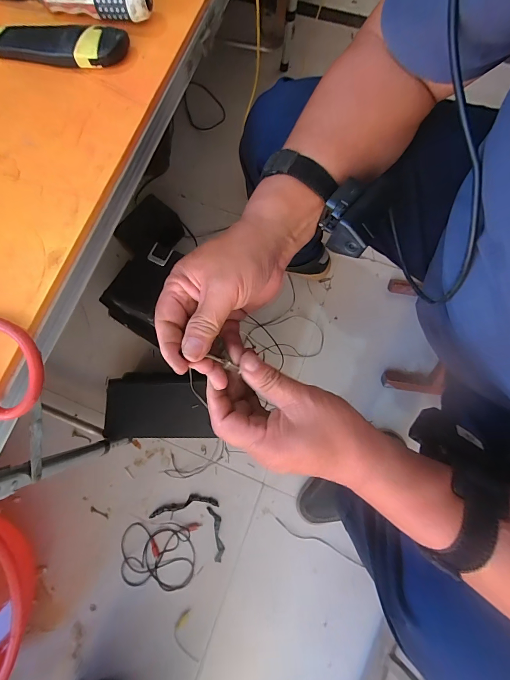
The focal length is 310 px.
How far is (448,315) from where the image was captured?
12.46 inches

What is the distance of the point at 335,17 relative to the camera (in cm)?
89.5

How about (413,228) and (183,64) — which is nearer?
(183,64)

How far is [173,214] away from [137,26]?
19.42 inches

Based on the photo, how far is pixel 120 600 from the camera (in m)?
0.677

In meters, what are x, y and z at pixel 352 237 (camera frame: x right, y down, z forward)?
(0.074, -0.081, 0.245)

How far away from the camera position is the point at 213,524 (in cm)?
71.1

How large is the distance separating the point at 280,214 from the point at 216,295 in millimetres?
88

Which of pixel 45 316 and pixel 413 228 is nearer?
pixel 45 316

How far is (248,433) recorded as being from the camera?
24.4 cm

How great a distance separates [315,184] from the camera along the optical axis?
253 millimetres

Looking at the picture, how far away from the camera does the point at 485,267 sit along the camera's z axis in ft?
0.777

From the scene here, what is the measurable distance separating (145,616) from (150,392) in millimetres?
459

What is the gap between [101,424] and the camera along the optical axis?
0.710 metres

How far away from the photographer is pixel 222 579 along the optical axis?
0.700 m

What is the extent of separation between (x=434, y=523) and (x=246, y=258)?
0.737 ft

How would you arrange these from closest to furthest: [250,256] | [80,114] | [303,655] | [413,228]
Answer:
[250,256] → [80,114] → [413,228] → [303,655]

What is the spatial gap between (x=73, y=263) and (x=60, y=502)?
2.161ft

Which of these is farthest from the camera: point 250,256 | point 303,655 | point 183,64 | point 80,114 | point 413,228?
point 303,655

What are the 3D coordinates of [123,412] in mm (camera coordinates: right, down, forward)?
(-267, 139, 618)

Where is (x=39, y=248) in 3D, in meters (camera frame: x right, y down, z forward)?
(-0.183, -0.079, 0.243)

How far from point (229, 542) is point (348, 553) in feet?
0.826

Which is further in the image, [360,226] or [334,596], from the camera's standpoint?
[334,596]
